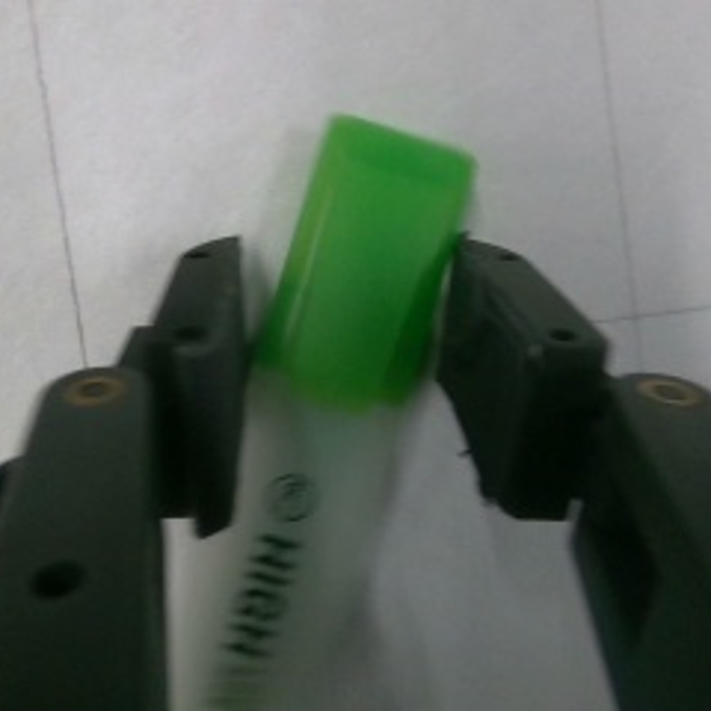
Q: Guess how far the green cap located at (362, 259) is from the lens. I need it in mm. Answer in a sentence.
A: The distance from the camera to the green cap located at (362, 259) is 97 millimetres.
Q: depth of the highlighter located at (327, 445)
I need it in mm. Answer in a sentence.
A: The highlighter located at (327, 445) appears at a camera distance of 97 millimetres.
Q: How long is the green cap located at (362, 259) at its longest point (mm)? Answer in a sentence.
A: The span of the green cap located at (362, 259) along its longest direction is 43 millimetres.
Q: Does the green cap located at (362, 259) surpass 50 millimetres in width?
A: No
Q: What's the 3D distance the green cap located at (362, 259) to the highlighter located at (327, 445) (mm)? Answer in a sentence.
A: The green cap located at (362, 259) and the highlighter located at (327, 445) are 29 millimetres apart.
